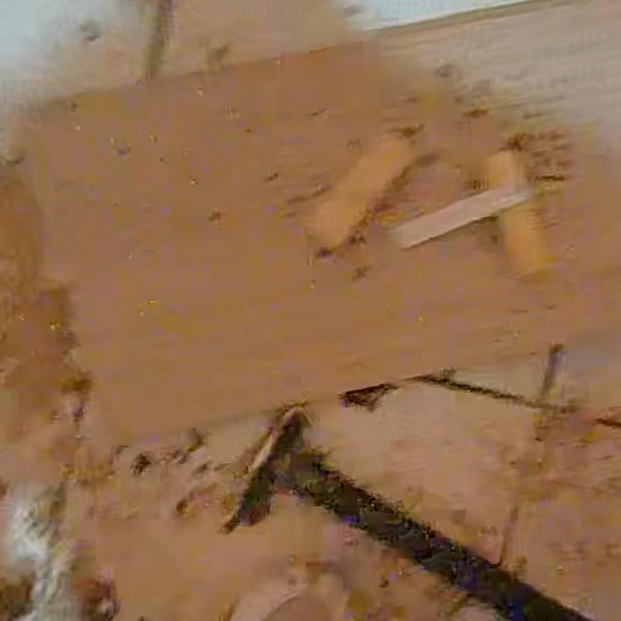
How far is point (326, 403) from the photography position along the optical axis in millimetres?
440

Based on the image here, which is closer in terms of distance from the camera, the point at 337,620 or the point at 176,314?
the point at 337,620

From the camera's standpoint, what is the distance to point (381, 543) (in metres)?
0.430

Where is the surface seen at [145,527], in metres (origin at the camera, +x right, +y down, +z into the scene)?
(-0.109, 0.144, 0.441)

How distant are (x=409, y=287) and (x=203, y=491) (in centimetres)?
19.0

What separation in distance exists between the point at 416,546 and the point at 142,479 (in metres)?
0.187

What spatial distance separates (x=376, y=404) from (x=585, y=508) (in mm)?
170

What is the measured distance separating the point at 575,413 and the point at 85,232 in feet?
1.136

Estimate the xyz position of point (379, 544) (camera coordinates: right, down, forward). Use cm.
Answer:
(4.5, 15.5, 42.9)

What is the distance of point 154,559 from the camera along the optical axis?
44.0cm

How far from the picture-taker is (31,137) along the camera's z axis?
0.438 m

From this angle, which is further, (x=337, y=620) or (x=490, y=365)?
(x=490, y=365)

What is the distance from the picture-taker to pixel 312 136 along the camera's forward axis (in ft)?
1.444

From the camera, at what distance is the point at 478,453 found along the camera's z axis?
0.450 metres

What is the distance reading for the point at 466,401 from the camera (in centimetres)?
44.9

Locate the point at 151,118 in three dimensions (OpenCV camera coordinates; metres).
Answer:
(-0.098, -0.117, 0.444)

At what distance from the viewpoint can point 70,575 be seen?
44.0 cm

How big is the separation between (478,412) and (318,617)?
17.1cm

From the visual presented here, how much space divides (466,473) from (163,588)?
0.218m

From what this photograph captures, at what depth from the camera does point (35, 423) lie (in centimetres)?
44.3
